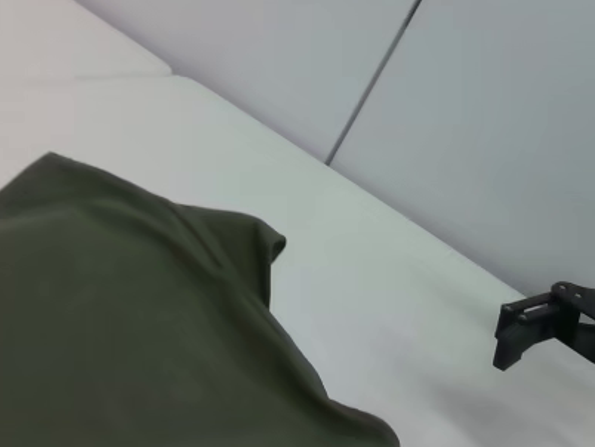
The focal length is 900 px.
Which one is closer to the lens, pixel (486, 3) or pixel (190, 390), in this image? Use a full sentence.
In this photo, of pixel (486, 3) and pixel (190, 390), the one closer to the camera is pixel (190, 390).
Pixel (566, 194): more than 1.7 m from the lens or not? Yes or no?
no
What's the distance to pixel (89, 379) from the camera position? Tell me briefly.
The camera sees pixel (89, 379) at a depth of 0.427 m.
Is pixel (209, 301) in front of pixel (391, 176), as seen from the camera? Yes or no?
yes
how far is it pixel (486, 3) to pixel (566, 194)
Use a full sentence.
Taking depth into account, pixel (486, 3) and pixel (566, 194) are 0.193 m apart.
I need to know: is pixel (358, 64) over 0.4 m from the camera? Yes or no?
yes
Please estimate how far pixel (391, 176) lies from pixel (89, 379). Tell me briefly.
The Euclidean distance from pixel (391, 176) to pixel (89, 379) measures 0.520 m.
